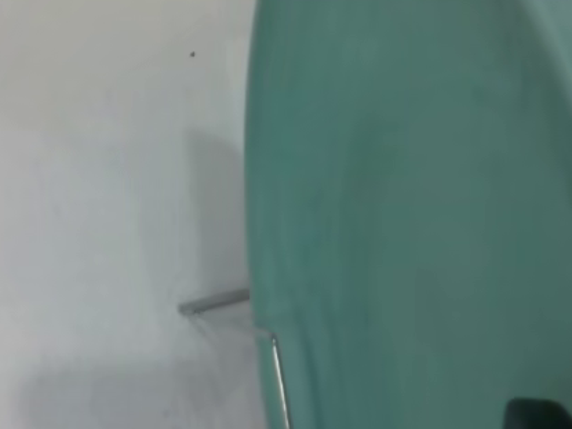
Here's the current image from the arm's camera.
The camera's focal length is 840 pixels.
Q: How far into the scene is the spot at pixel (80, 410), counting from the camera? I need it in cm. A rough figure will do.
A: 33 centimetres.
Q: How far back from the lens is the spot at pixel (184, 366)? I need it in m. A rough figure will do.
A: 0.34 metres.
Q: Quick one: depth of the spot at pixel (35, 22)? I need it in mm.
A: 350 millimetres.
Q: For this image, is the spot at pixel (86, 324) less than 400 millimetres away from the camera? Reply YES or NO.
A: YES.
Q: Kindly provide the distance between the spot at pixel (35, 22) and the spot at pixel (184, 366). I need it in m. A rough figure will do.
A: 0.15 metres.
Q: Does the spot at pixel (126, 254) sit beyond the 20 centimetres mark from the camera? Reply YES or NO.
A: YES.
